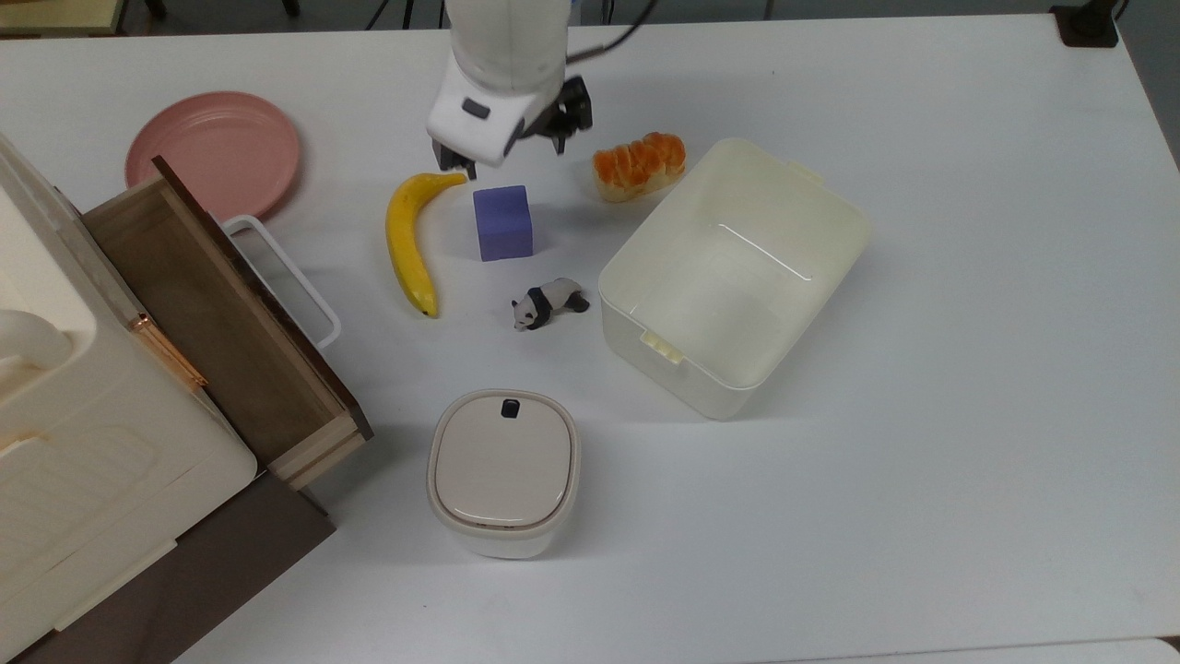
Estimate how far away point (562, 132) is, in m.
0.787
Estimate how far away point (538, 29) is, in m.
0.547
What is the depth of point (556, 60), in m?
0.608
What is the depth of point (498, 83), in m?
0.605
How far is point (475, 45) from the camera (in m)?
0.565
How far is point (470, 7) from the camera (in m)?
0.526
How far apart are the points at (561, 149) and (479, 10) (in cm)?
31.0
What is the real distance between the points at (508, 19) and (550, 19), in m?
0.032
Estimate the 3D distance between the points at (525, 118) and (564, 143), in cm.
19.4
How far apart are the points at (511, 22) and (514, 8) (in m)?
0.013
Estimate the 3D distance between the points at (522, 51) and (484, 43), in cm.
2.6
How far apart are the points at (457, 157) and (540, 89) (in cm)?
17.3
